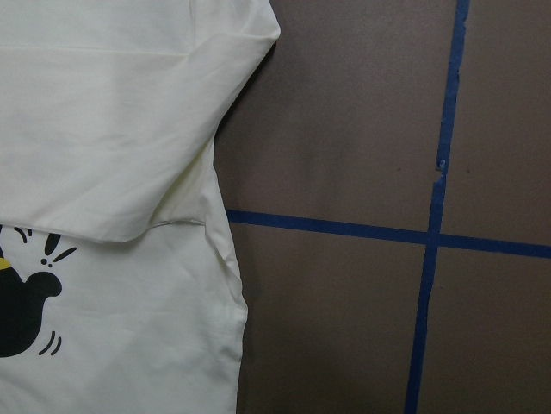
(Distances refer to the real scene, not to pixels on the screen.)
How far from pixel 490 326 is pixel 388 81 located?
0.695ft

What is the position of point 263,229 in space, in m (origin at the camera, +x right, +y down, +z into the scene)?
(-0.010, 0.019, 0.319)

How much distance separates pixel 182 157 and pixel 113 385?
0.189m

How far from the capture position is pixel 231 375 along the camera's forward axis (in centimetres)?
31.6

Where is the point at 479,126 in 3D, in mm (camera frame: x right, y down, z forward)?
(161, -63, 316)

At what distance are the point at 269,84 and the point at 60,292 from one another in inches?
9.27

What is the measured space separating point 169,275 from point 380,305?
171 millimetres

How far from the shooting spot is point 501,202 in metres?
0.317

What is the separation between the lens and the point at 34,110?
12.45 inches

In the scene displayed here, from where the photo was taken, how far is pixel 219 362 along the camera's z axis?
12.41 inches

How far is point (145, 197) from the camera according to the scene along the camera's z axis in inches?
12.10

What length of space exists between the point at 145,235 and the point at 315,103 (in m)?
0.172

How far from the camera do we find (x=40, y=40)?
0.318 m

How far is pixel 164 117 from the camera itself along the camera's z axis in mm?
317

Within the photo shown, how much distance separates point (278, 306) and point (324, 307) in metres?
0.037

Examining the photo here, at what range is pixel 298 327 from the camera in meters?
0.319

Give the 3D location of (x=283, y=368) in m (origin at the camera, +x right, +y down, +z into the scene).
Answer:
(0.006, 0.131, 0.320)

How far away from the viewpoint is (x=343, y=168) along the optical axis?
1.042 feet
